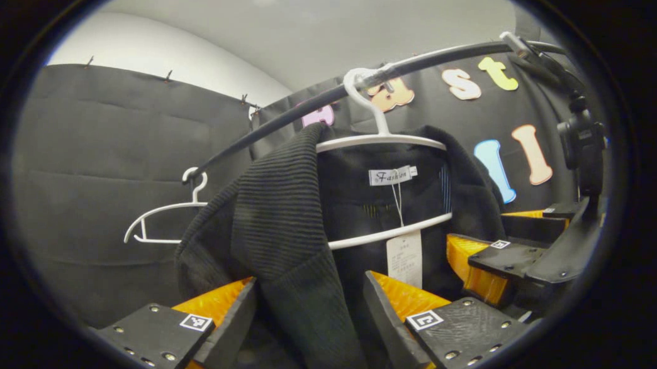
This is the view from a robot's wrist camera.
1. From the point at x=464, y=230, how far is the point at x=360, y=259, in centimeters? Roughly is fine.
about 11 cm
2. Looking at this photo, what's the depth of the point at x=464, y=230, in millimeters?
about 170 mm
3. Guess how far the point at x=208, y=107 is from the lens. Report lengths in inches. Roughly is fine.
about 42 in
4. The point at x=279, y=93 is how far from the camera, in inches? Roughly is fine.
about 99 in
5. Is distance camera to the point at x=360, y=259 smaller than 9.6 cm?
nope
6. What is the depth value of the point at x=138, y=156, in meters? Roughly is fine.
about 0.62 m
